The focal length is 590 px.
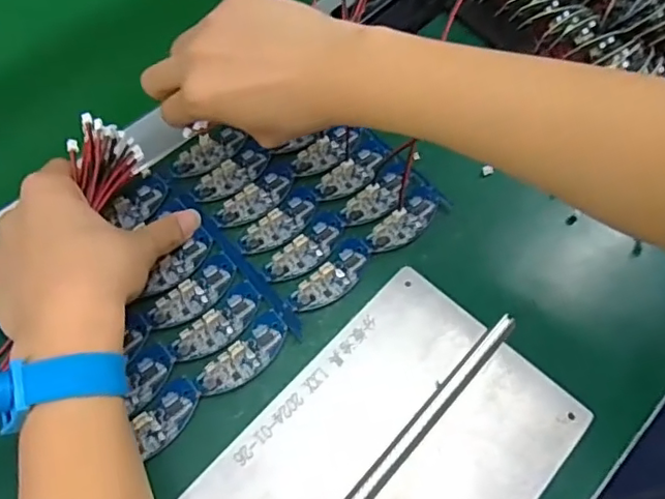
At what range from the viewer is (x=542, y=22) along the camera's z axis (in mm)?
476

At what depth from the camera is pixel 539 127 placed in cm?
28.0

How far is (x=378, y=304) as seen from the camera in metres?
0.368

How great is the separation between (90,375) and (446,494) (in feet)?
0.632

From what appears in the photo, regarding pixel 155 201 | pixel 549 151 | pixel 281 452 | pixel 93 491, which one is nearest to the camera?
pixel 93 491

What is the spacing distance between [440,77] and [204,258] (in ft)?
0.613

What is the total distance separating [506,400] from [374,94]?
0.607ft

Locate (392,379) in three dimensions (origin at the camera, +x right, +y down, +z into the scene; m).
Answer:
(0.035, 0.075, 0.344)

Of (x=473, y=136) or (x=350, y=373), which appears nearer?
(x=473, y=136)

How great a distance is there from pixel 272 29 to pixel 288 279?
0.151 meters

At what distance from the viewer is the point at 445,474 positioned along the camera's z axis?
32.1 cm

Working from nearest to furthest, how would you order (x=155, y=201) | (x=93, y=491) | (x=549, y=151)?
(x=93, y=491) → (x=549, y=151) → (x=155, y=201)

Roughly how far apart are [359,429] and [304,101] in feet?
0.609

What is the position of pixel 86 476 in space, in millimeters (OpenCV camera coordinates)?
(-101, 93, 239)

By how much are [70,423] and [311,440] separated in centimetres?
13.4

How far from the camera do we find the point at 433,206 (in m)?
0.408

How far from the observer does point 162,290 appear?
370 millimetres

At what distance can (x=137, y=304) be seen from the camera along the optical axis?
0.366 metres

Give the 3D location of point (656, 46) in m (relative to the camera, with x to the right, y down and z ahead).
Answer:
(0.253, -0.159, 0.469)

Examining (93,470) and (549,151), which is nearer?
(93,470)

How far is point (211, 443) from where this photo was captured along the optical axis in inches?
13.25

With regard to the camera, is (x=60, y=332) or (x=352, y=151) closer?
(x=60, y=332)

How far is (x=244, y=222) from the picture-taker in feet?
1.300
